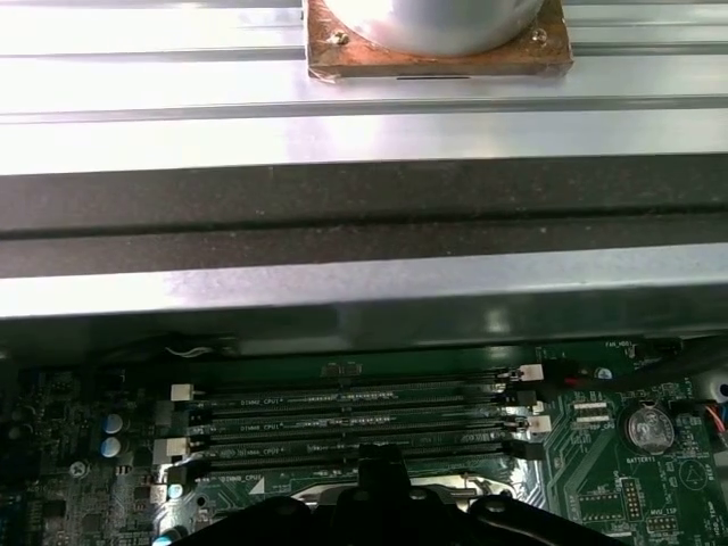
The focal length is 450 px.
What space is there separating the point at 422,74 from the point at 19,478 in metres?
0.279

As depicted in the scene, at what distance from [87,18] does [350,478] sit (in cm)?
29.8

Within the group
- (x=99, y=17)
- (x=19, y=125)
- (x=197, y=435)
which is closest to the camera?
(x=197, y=435)

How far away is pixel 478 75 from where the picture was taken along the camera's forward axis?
267mm

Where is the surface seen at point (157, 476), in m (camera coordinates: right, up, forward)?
(-0.085, -0.081, 0.184)

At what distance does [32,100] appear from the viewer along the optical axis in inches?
9.82

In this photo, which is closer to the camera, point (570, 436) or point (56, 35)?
point (570, 436)

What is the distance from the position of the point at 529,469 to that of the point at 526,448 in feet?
0.078

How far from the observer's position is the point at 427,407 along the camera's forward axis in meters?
0.195

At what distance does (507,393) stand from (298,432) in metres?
0.091

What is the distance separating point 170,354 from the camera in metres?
0.183

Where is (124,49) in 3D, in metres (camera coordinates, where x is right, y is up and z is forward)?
(-0.141, 0.135, 0.261)

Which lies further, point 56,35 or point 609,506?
point 56,35

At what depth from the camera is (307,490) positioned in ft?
0.603

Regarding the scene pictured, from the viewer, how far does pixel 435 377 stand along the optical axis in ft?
0.651

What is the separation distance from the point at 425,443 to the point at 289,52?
0.229 meters

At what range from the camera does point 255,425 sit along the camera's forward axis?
0.190m

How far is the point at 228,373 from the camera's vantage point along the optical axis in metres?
0.195

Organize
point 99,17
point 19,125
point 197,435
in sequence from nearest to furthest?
point 197,435, point 19,125, point 99,17

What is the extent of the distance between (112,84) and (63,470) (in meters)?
0.205

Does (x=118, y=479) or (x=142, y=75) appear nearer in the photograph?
(x=118, y=479)

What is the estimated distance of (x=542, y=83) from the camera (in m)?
0.269

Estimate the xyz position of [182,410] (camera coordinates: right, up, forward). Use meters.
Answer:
(-0.073, -0.053, 0.179)
